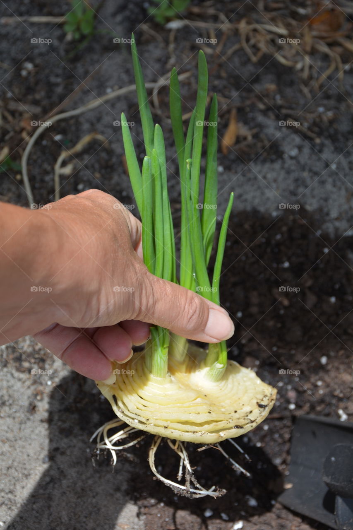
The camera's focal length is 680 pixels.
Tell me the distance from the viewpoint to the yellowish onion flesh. 0.375 m
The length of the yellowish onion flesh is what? 0.095 m
